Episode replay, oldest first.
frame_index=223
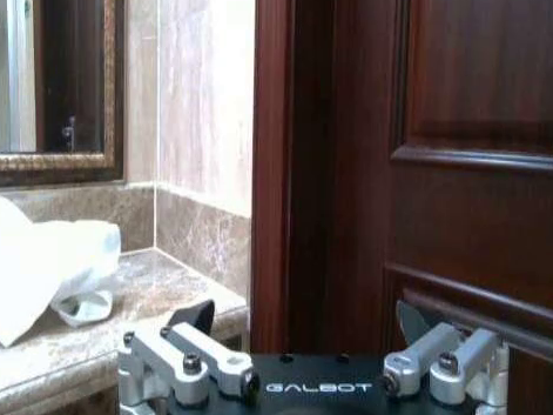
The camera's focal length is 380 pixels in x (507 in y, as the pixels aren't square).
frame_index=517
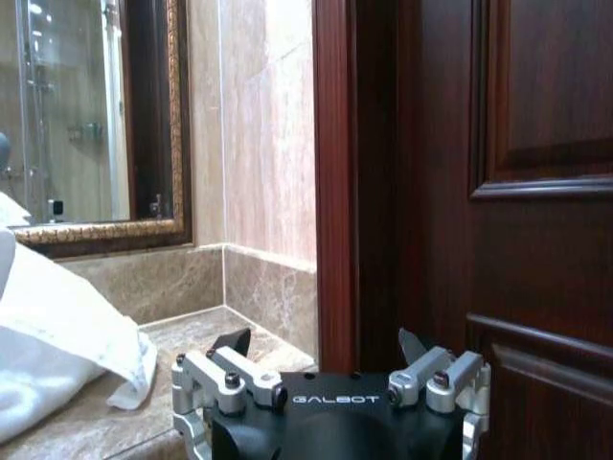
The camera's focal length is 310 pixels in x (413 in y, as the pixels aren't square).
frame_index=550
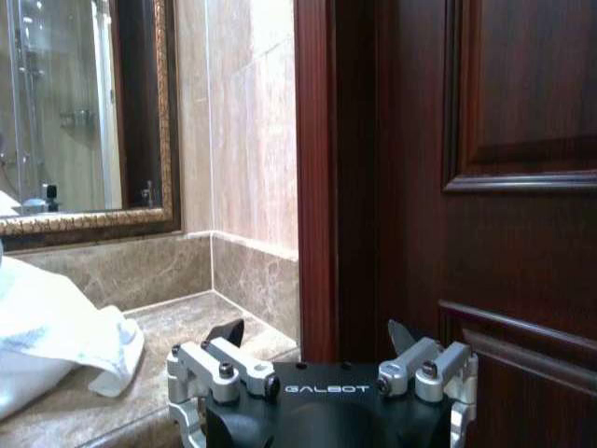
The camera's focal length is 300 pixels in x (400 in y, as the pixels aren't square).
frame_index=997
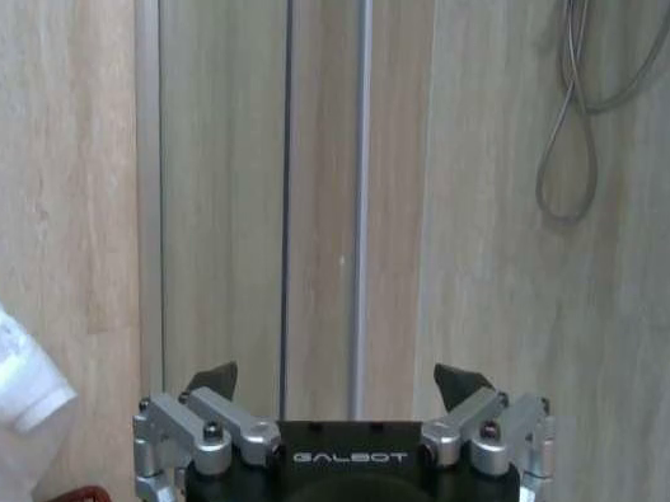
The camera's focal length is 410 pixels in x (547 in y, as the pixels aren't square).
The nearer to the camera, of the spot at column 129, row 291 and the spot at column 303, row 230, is the spot at column 129, row 291.
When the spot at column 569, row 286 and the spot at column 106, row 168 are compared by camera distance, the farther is the spot at column 569, row 286.
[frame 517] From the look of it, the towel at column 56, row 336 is sixteen inches from the camera.
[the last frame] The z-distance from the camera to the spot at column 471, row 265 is forty-three inches.
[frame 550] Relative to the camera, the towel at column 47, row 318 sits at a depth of seventeen inches.
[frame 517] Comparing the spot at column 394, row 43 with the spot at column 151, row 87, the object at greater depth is the spot at column 151, row 87.
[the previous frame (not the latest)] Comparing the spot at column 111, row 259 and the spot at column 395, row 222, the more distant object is the spot at column 111, row 259.
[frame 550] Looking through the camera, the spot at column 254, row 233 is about twenty-six inches away.
